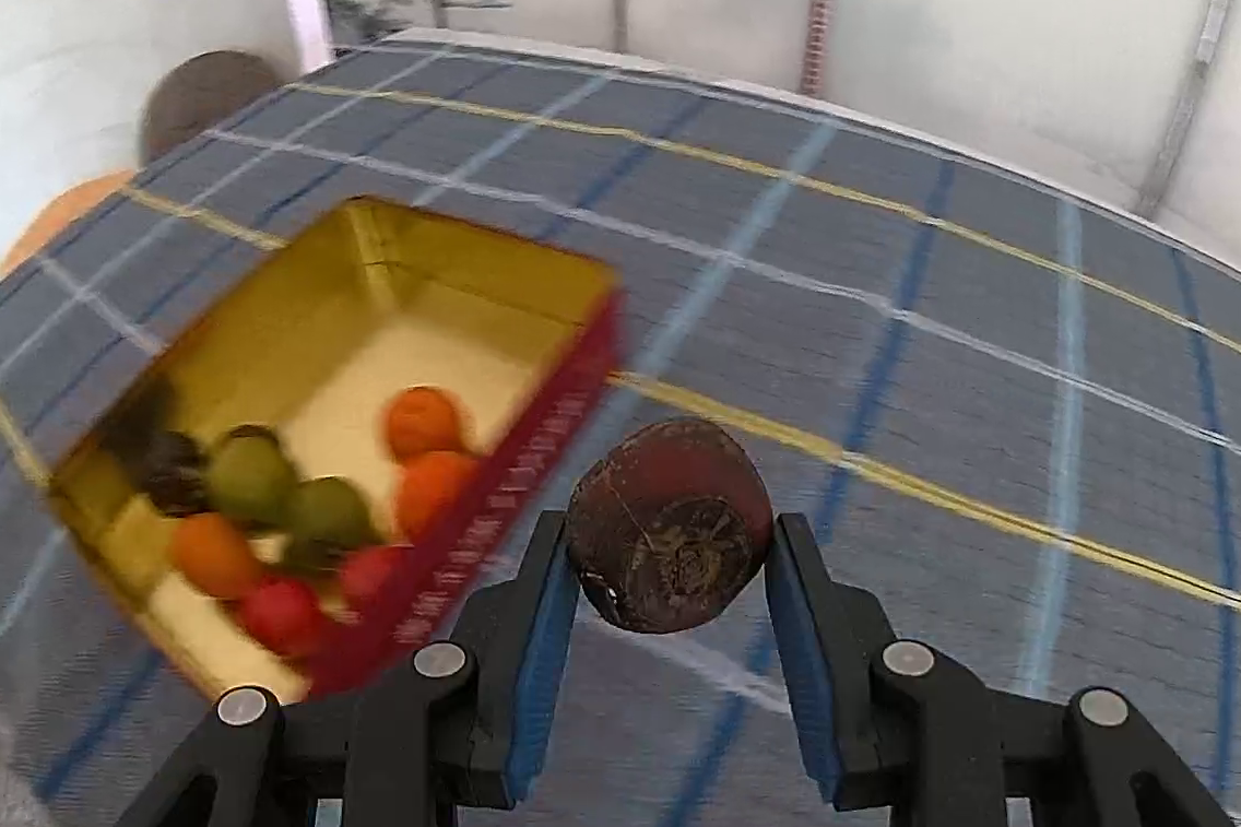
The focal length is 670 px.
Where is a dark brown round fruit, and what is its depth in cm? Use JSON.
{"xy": [670, 543], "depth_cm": 10.2}
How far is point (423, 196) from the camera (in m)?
0.424
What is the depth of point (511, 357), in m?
0.316
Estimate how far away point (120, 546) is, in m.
0.223
